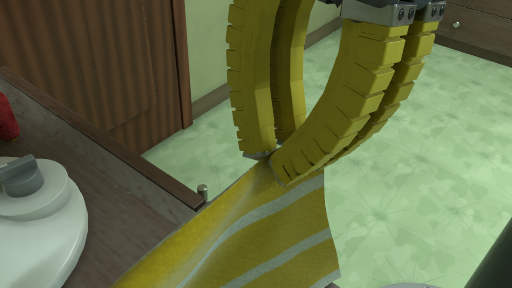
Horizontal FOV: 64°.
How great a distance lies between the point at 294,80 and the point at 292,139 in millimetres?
50

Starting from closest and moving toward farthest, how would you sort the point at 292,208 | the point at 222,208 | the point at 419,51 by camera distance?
the point at 419,51 → the point at 222,208 → the point at 292,208

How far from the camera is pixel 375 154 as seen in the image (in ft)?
5.59

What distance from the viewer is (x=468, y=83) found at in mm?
2186

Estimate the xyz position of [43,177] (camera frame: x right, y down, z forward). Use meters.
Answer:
(-0.189, 0.030, 0.364)

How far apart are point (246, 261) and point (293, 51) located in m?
0.14

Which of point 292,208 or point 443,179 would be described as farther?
point 443,179

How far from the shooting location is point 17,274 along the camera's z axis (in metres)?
0.31

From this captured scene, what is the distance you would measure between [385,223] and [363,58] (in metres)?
1.35

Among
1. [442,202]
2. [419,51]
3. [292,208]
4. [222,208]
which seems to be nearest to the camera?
[419,51]

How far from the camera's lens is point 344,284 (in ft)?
4.05

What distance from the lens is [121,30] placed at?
4.242 feet

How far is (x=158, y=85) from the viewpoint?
5.062ft

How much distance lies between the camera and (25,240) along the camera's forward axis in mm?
329

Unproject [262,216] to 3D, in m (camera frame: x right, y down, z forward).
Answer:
(0.004, 0.046, 0.262)

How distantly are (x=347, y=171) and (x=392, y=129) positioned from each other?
0.38m

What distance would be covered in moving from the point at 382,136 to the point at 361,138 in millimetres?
1654

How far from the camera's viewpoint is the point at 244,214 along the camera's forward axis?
9.90 inches

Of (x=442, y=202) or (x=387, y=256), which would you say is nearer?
(x=387, y=256)

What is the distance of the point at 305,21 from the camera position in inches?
9.44

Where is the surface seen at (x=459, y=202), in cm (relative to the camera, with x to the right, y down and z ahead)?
(75.2, 21.6, 151.5)

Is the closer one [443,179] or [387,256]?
[387,256]

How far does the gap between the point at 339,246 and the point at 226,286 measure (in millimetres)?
1134
